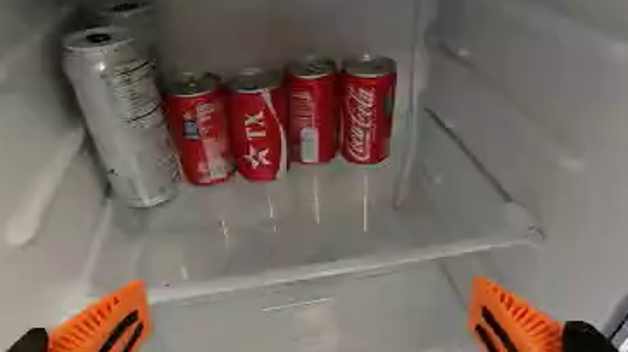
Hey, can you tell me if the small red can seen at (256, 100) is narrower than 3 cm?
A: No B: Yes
A
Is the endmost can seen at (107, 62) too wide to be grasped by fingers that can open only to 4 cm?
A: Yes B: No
A
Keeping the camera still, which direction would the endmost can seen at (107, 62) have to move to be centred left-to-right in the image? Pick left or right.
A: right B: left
A
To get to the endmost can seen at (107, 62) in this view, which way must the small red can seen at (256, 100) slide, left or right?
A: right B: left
B
